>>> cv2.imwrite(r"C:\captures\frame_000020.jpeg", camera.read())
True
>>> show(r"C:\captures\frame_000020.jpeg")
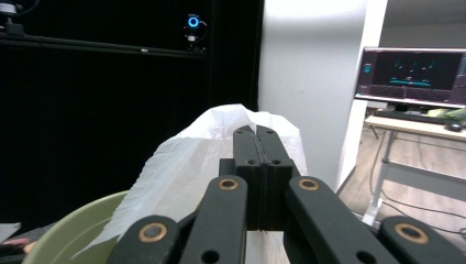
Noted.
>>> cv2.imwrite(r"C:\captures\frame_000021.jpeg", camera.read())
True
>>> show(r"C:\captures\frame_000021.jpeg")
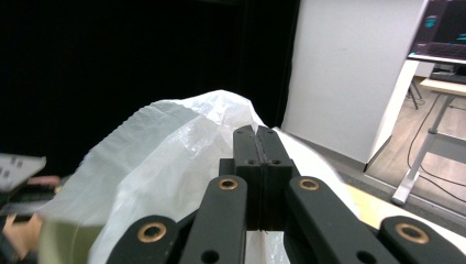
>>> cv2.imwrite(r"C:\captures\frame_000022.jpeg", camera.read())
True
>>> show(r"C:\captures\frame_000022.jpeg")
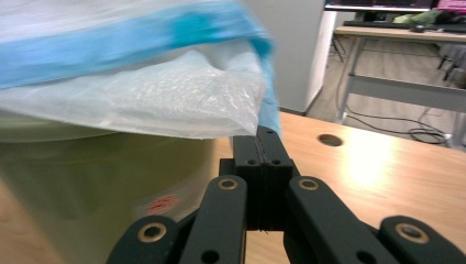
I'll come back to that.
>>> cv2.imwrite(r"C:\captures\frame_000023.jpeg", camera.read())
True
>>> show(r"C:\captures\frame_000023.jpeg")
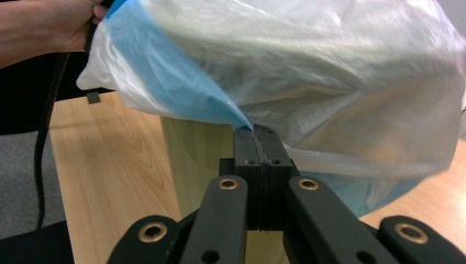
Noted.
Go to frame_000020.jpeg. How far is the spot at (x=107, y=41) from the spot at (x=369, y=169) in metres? 2.56 meters
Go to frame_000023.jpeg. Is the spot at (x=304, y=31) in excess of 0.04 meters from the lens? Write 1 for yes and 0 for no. 1
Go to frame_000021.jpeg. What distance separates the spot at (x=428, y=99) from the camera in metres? 3.49 meters
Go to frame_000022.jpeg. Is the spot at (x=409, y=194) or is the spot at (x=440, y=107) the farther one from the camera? the spot at (x=440, y=107)
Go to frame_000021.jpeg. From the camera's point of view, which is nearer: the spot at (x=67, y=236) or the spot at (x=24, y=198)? the spot at (x=67, y=236)
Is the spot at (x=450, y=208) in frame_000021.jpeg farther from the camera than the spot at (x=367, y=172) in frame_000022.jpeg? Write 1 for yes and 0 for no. 1
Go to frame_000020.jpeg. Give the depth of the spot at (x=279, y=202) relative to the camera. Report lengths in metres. 0.08 meters
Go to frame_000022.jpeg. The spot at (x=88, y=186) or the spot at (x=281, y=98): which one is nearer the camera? the spot at (x=88, y=186)
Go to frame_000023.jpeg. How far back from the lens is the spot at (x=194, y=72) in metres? 0.10 meters
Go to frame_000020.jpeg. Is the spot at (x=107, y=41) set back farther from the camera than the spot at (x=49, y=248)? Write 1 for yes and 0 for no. 1
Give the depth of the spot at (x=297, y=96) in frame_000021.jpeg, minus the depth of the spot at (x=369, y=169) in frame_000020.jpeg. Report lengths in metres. -0.53 meters
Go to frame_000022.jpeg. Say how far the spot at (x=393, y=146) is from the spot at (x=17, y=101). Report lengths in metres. 0.56 meters
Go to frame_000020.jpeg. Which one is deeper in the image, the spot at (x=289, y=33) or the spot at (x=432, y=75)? the spot at (x=289, y=33)
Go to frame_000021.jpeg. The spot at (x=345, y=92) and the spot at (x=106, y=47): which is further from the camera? the spot at (x=345, y=92)
